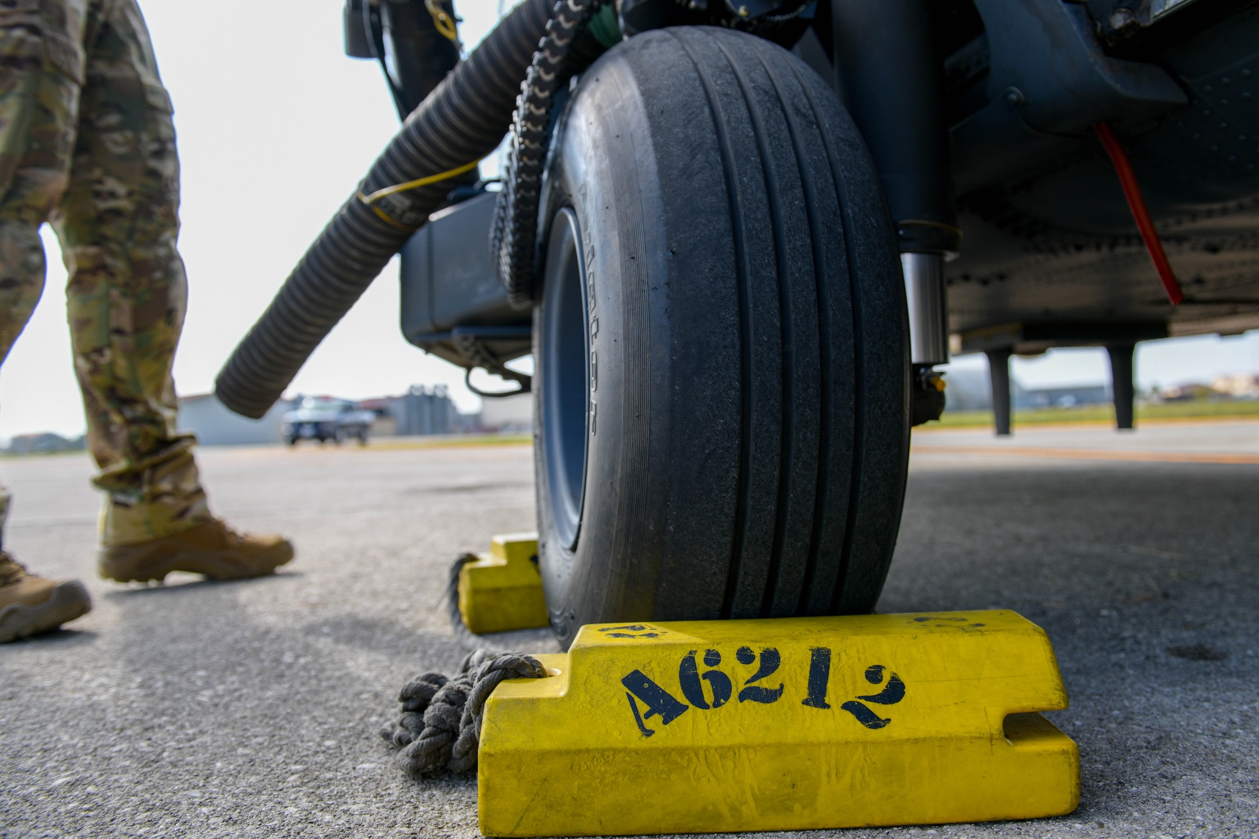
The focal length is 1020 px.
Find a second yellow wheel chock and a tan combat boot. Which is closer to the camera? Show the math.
Second yellow wheel chock: pixel (778, 726), depth ≈ 74.8 cm
Tan combat boot: pixel (195, 554), depth ≈ 180.5 cm
Depths: 74.8 < 180.5
Closer: second yellow wheel chock
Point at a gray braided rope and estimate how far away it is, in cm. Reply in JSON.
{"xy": [451, 712], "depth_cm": 84.7}
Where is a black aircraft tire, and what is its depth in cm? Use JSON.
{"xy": [715, 345], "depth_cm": 81.6}
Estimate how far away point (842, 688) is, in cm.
76.5
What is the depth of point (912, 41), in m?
1.02
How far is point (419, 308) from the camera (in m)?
1.65
